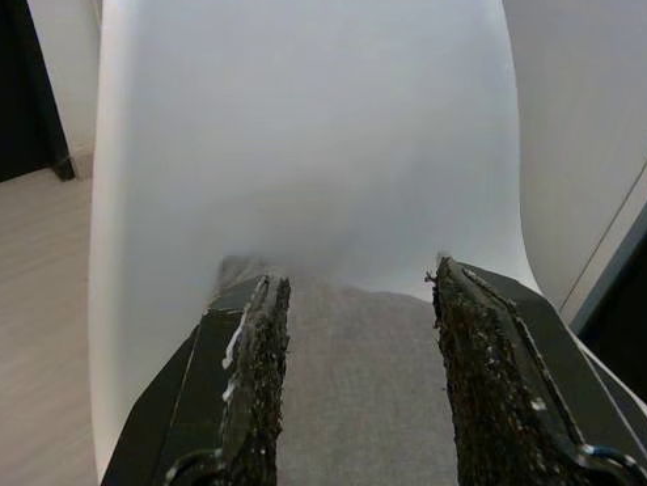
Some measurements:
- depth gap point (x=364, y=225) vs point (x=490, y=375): 35.2 centimeters
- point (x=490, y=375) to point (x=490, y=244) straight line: 45.2 centimeters
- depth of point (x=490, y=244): 50.7 centimeters
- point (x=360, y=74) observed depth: 37.1 centimeters
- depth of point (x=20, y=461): 84.5 centimeters
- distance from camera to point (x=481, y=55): 41.5 centimeters
